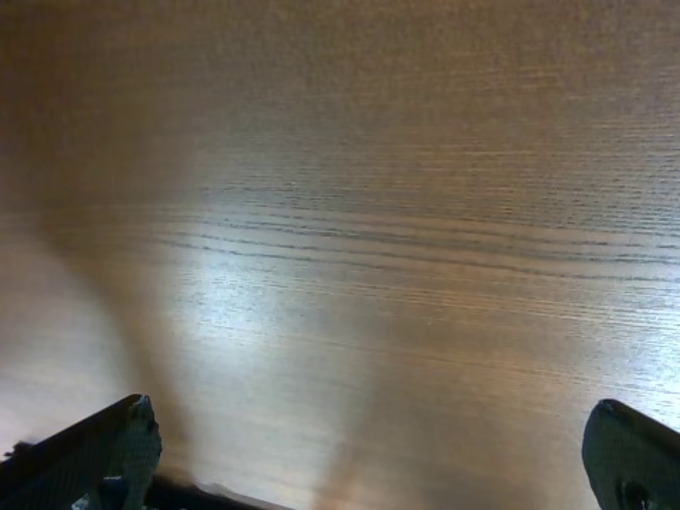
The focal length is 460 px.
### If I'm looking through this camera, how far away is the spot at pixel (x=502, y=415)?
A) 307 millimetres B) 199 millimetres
A

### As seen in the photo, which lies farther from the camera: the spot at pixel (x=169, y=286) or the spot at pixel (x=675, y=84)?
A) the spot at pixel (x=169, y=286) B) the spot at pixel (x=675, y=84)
A

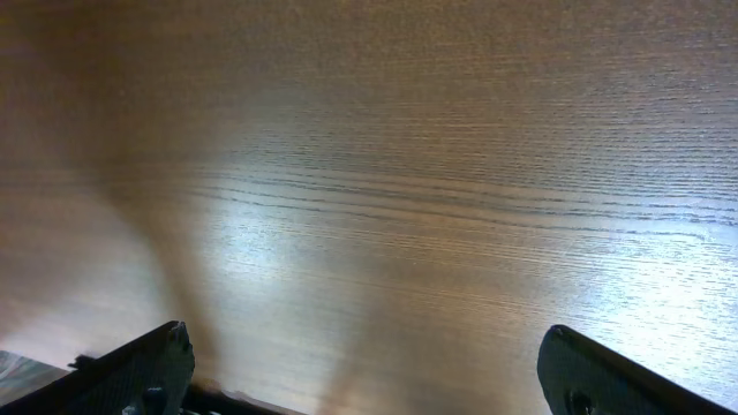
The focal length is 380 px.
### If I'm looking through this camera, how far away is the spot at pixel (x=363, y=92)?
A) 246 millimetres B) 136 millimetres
A

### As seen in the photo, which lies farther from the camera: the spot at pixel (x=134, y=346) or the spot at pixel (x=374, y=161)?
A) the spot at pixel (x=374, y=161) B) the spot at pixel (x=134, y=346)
A

